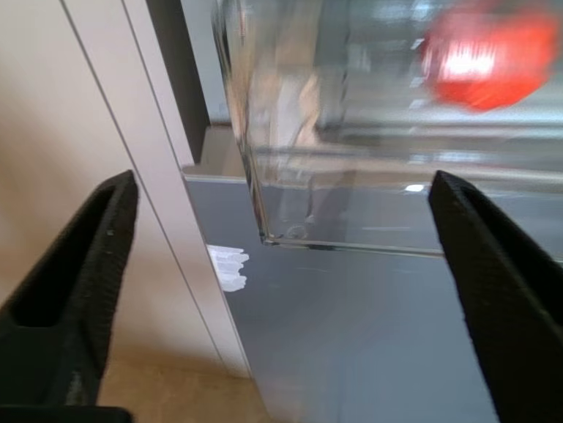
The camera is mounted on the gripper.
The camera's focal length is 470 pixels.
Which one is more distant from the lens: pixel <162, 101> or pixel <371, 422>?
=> pixel <371, 422>
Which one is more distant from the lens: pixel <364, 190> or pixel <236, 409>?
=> pixel <236, 409>
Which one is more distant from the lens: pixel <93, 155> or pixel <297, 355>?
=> pixel <297, 355>
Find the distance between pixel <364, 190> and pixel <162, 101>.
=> approx. 20.7 cm
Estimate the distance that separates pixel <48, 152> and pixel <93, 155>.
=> approx. 5.5 cm
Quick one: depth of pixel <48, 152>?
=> approx. 51.1 cm
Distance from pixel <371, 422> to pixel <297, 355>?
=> approx. 32.2 cm
